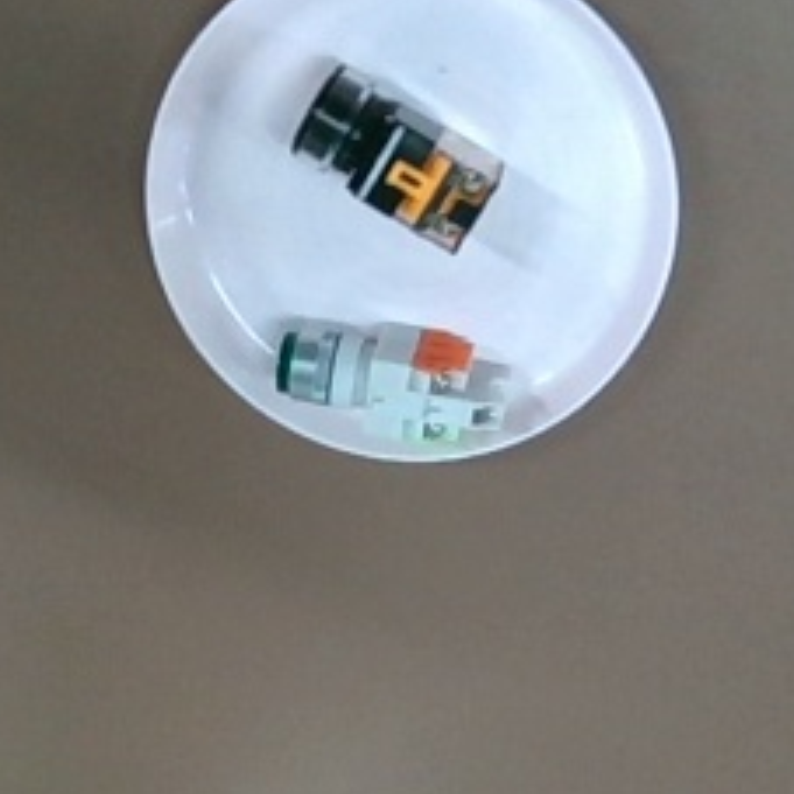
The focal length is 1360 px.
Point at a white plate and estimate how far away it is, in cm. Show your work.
Pixel: (264, 243)
Edge pixels: (148, 199), (676, 199)
Apparent size = 676 - 148 = 528 px
Actual size ≈ 18.4 cm
Depth = focal length × actual size / apparent size = 1360 × 18.4 / 528 = 47.4 cm
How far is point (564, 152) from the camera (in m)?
0.46
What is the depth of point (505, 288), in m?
0.49
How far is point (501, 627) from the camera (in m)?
0.56
